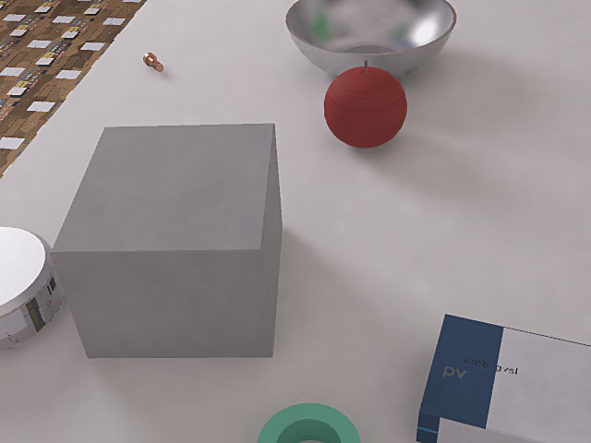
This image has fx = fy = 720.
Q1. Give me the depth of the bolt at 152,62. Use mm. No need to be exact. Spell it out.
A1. six hundred eighty-five millimetres

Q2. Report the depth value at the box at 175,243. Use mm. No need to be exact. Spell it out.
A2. three hundred sixty-nine millimetres

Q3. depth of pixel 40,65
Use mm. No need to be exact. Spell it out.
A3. two thousand one hundred eleven millimetres

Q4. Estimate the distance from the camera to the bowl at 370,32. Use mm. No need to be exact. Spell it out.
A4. seven hundred eleven millimetres

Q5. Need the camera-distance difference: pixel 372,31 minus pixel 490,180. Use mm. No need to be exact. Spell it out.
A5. one hundred seventy-six millimetres

